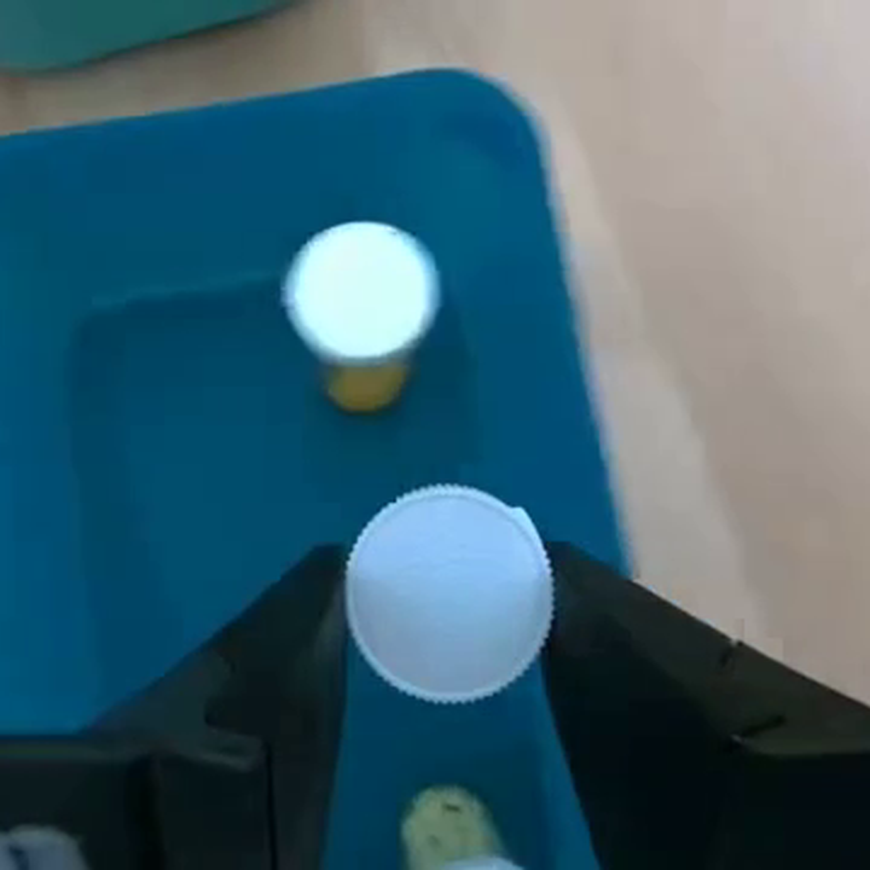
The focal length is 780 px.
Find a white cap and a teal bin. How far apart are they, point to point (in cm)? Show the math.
White cap: pixel (445, 564), depth ≈ 9.6 cm
Teal bin: pixel (15, 35), depth ≈ 19.2 cm
Gap in the image plane ≈ 15.1 cm
Depth gap = 19.2 - 9.6 = 9.6 cm
Straight-line distance = sqrt(gap in the image plane^2 + depth gap^2) = sqrt(15.1^2 + 9.6^2) = 17.9 cm
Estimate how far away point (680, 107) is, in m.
0.22
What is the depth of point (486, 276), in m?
0.17
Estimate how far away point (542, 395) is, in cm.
14.7
